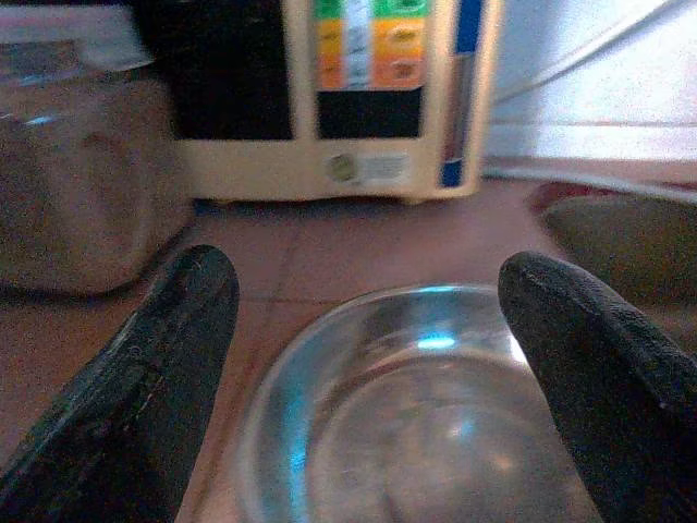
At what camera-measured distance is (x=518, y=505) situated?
0.508 feet

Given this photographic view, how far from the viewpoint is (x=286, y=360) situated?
177 mm

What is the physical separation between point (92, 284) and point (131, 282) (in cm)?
2.7

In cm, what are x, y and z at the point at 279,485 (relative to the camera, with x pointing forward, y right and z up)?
(15.0, -2.5, -7.7)

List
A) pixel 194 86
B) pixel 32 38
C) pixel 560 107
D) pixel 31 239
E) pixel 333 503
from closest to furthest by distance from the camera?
pixel 333 503, pixel 32 38, pixel 31 239, pixel 194 86, pixel 560 107

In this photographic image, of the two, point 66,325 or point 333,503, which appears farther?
point 66,325

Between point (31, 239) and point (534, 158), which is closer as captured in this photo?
point (31, 239)

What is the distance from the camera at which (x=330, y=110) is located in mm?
285

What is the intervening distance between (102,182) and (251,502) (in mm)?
171

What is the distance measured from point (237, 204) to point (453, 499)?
0.264 m

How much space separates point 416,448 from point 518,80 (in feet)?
1.250

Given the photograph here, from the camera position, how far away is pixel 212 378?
0.084 m

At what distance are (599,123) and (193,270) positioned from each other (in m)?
0.479

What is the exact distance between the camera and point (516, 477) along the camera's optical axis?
163mm

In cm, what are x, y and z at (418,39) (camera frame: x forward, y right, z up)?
(26.6, 4.1, 13.5)

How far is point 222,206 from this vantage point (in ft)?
1.119

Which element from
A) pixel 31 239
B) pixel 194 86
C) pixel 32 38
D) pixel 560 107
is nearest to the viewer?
pixel 32 38

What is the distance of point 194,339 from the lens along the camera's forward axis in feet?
0.241

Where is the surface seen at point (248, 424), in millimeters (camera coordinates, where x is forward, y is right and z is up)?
(157, -37, -58)

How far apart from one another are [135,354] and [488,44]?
0.281 metres

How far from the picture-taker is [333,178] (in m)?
0.310

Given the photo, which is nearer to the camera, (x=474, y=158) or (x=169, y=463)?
(x=169, y=463)

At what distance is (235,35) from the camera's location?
26.4 cm
